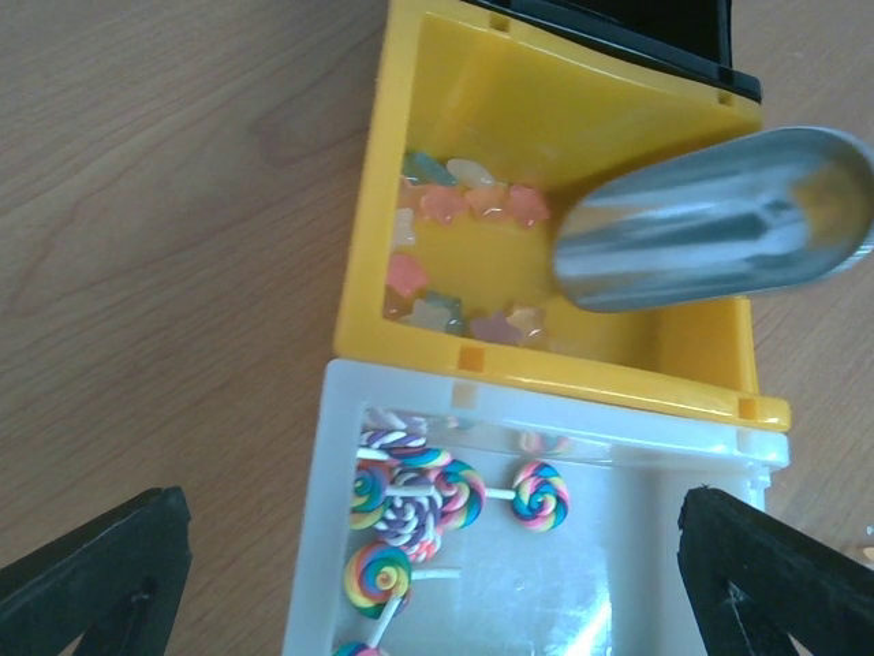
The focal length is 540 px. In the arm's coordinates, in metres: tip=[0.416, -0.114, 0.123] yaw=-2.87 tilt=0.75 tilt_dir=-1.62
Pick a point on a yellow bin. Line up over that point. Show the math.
Yellow bin: at (560, 116)
Where the gripper would land: (357, 503)
Error right in the image ≈ 0.066 m
Error up in the image ≈ 0.139 m
Image right, in the arm's axes = (cos(yaw), sin(yaw)) = (cos(-2.87), sin(-2.87)) = (-0.963, -0.268)
Image up, in the arm's axes = (-sin(yaw), cos(yaw)) = (0.268, -0.963)
Move = error right · image right + error up · image up = 0.066 · (-0.963, -0.268) + 0.139 · (0.268, -0.963) = (-0.026, -0.152) m
Target = tip + move = (0.416, -0.114) + (-0.026, -0.152) = (0.390, -0.266) m
Distance to move = √((-0.026)² + (-0.152)²) = 0.154 m
Lined up already (within 0.02 m)? 0.154 ≥ 0.02, so no
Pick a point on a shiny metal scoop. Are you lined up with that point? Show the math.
Shiny metal scoop: at (766, 211)
Where the gripper would land: (357, 503)
Error right in the image ≈ 0.130 m
Error up in the image ≈ 0.098 m
Image right, in the arm's axes = (cos(yaw), sin(yaw)) = (cos(-2.87), sin(-2.87)) = (-0.963, -0.268)
Image up, in the arm's axes = (-sin(yaw), cos(yaw)) = (0.268, -0.963)
Move = error right · image right + error up · image up = 0.130 · (-0.963, -0.268) + 0.098 · (0.268, -0.963) = (-0.099, -0.129) m
Target = tip + move = (0.416, -0.114) + (-0.099, -0.129) = (0.317, -0.243) m
Distance to move = √((-0.099)² + (-0.129)²) = 0.163 m
Lined up (within 0.02 m)? 0.163 ≥ 0.02, so no
